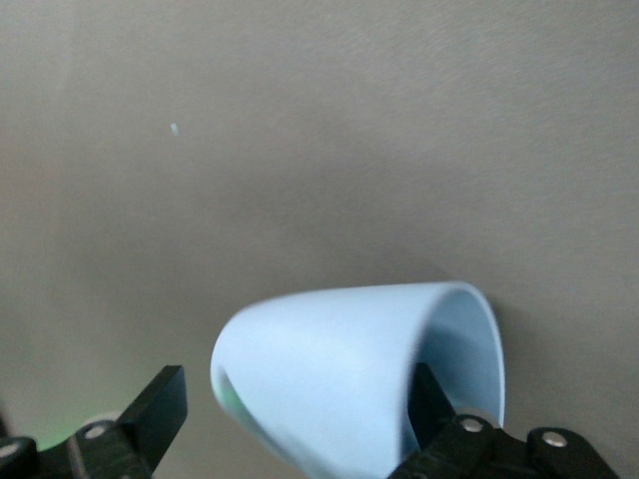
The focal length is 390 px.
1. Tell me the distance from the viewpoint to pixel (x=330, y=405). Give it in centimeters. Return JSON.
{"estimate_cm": 12}
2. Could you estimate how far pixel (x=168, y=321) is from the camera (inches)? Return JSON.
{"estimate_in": 11}
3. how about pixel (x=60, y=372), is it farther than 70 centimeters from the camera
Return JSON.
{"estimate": false}
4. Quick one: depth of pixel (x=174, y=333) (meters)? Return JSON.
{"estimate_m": 0.27}
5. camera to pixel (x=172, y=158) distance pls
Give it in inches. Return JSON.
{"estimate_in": 10}
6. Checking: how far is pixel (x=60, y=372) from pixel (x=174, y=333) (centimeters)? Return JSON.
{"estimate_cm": 20}
